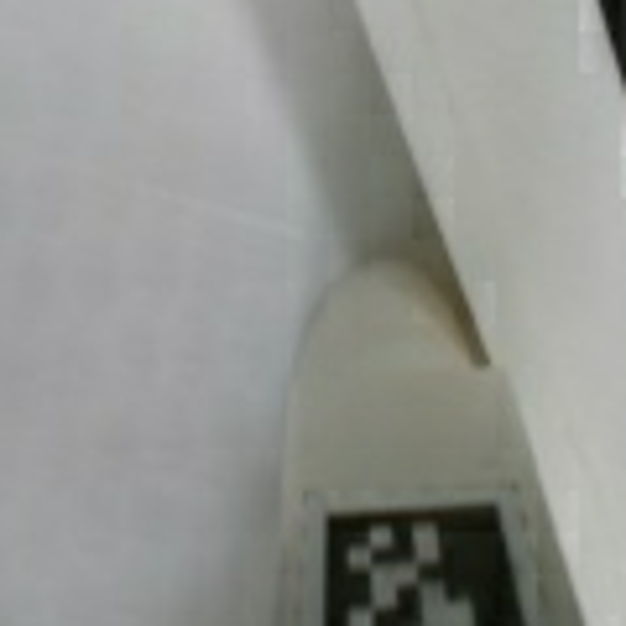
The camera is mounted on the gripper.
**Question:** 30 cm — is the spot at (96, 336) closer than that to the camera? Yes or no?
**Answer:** Yes.

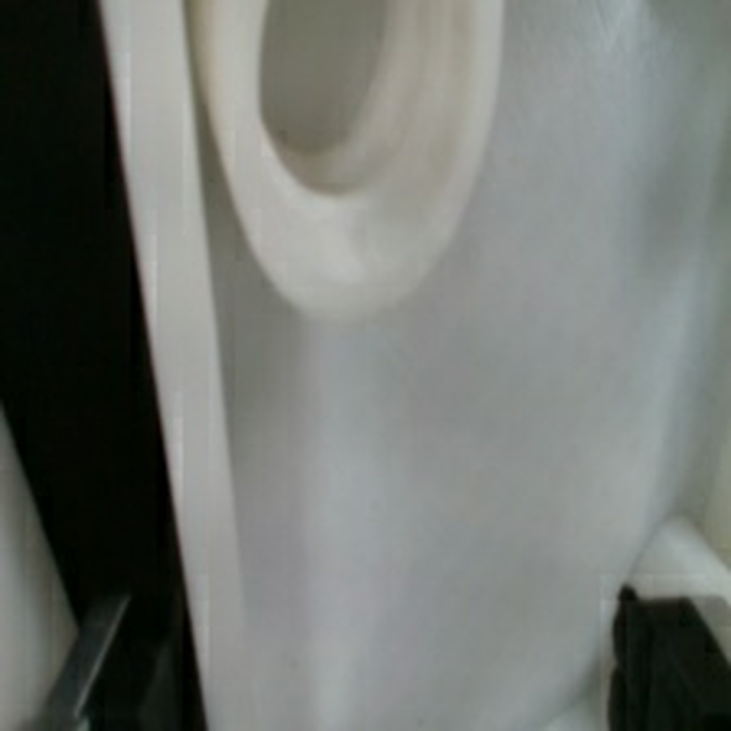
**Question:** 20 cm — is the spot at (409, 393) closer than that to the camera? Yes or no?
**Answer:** Yes.

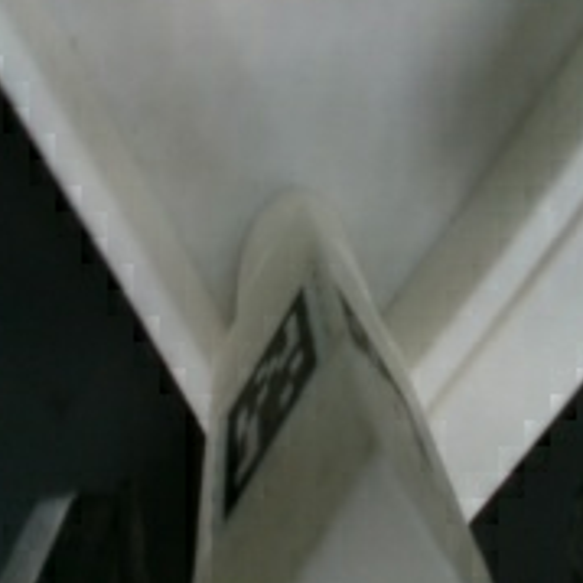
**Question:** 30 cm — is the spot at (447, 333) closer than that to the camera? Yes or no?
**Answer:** Yes.

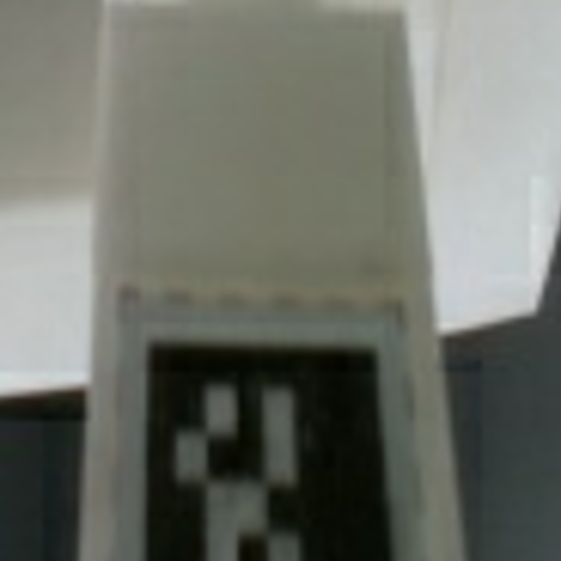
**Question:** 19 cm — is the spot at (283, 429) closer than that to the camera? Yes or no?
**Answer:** Yes.

